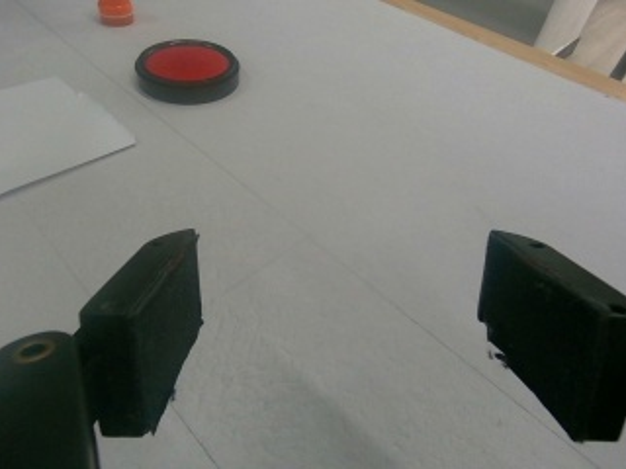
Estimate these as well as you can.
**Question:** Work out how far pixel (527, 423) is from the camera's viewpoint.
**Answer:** 0.153 m

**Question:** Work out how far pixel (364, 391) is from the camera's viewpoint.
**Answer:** 0.155 m

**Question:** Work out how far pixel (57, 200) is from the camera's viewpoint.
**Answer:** 0.202 m

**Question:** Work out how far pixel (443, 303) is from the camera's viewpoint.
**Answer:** 0.185 m

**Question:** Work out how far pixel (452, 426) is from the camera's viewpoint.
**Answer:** 0.150 m

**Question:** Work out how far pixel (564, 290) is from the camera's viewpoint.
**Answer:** 0.076 m

